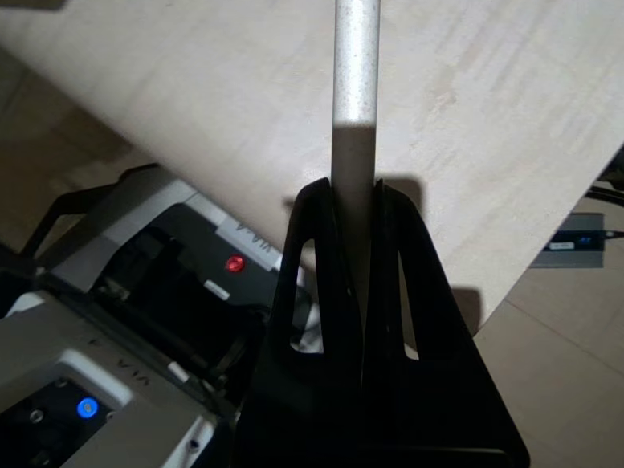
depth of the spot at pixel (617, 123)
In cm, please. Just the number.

25

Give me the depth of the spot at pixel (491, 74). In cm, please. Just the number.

25

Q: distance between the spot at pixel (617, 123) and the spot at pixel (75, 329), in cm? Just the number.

40

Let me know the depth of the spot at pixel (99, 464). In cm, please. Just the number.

30

